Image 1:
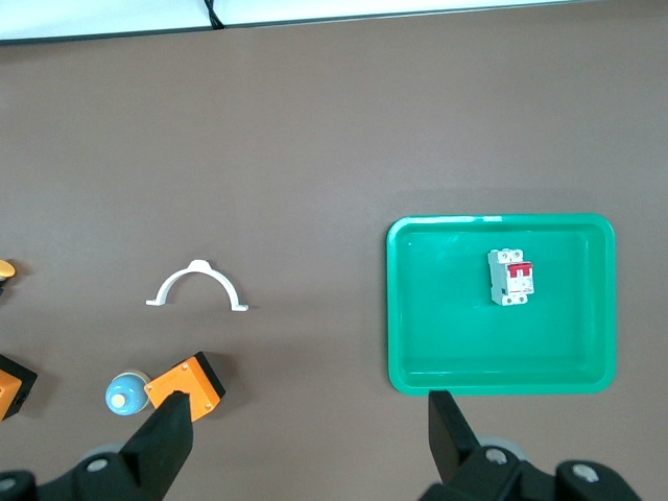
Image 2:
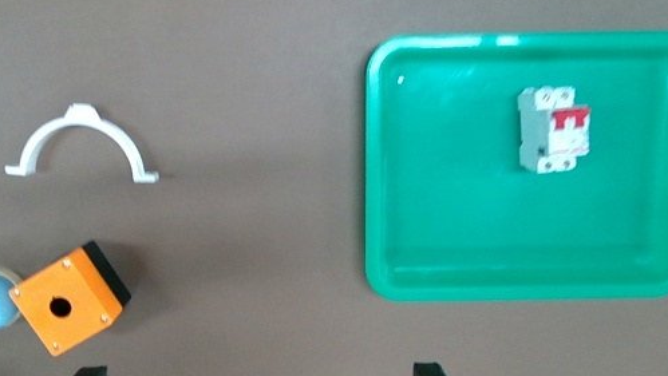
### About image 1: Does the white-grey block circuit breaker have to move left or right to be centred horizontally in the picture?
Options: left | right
left

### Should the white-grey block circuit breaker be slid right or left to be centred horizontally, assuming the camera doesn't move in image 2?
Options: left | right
left

